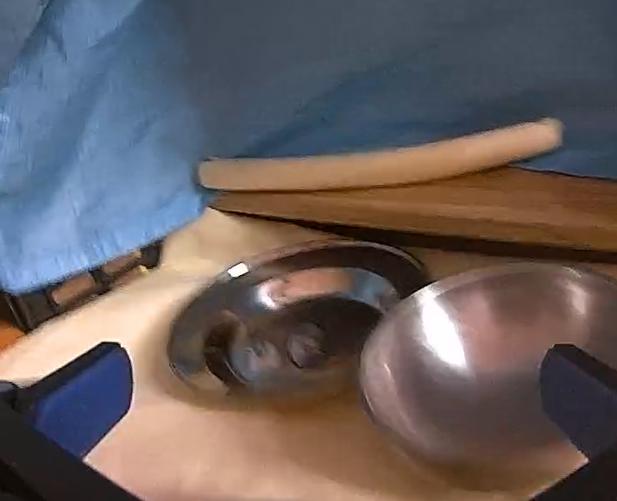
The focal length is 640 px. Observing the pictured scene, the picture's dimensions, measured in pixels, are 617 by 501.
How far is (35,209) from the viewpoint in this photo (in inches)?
15.46

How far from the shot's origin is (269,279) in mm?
425

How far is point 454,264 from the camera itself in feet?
1.237

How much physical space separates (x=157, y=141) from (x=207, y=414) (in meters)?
0.196

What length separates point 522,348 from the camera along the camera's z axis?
274 mm

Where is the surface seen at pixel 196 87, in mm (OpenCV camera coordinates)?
(-77, -110, 419)

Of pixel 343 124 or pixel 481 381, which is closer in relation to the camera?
pixel 481 381

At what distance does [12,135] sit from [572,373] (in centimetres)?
34.0

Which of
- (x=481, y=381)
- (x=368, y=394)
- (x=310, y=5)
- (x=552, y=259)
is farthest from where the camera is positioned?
(x=310, y=5)

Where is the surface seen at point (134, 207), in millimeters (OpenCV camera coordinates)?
(-123, -29, 434)

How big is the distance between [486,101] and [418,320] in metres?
0.157

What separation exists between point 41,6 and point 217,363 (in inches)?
8.65

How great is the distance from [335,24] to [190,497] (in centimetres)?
28.5

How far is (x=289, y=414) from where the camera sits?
1.044 feet

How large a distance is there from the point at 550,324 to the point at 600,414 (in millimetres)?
178

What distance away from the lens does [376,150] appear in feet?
1.353

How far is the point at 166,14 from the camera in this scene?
1.276 feet

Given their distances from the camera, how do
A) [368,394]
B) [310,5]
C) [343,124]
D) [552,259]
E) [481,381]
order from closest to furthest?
[368,394] → [481,381] → [552,259] → [310,5] → [343,124]

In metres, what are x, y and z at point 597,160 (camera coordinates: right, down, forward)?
(0.159, -0.047, 0.321)

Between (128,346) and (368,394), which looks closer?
(368,394)

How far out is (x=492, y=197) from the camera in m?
0.333

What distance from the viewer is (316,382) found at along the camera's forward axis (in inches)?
12.97

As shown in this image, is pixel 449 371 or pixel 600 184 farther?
pixel 600 184
